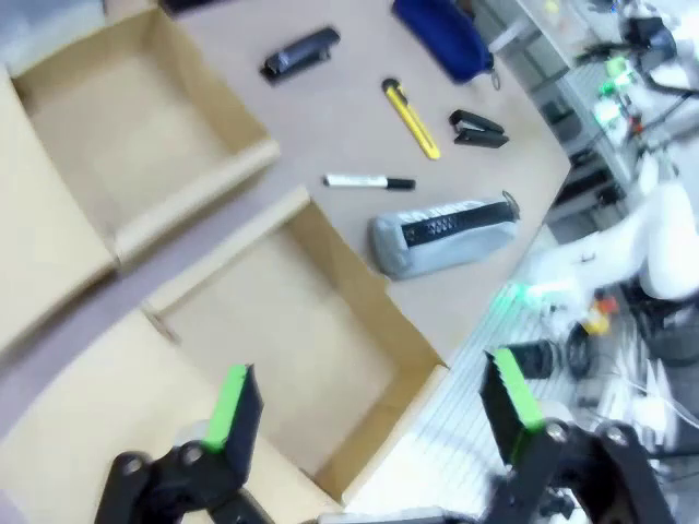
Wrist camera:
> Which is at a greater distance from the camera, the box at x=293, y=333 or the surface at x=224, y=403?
The box at x=293, y=333.
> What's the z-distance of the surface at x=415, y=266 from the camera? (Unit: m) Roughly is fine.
0.46 metres.
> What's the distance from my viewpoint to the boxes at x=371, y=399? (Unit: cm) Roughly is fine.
44 centimetres.
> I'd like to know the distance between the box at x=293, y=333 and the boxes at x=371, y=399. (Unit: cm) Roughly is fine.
12 centimetres.
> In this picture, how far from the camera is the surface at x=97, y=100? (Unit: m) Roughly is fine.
0.35 metres.
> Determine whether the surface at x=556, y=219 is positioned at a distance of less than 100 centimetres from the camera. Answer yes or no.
No.
